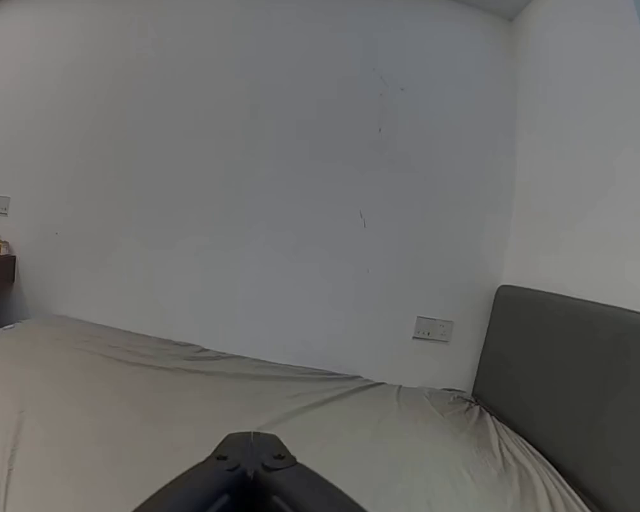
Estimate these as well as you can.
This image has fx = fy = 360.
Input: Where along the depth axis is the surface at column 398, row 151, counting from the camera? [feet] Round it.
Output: around 5 ft
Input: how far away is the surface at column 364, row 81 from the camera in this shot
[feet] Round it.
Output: around 5 ft
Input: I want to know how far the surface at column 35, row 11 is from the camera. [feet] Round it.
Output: around 4 ft
